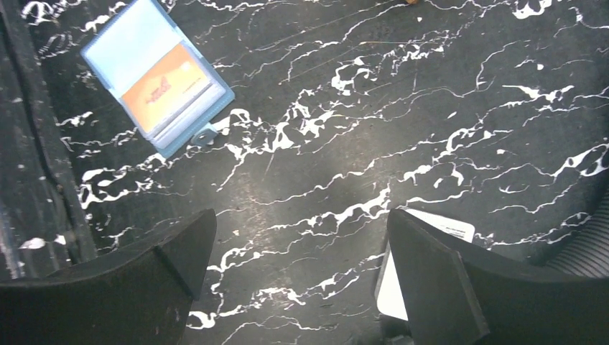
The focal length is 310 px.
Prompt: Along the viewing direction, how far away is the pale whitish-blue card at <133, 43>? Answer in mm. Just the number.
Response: 329

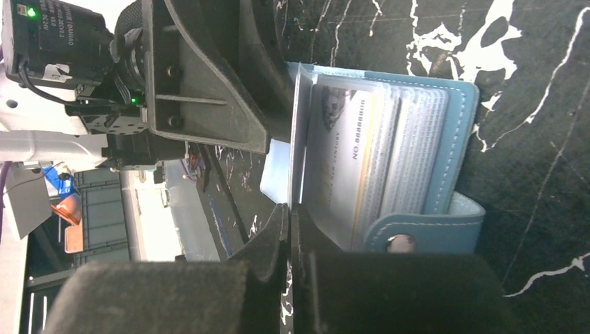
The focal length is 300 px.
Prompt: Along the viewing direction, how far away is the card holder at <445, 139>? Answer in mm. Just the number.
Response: 111

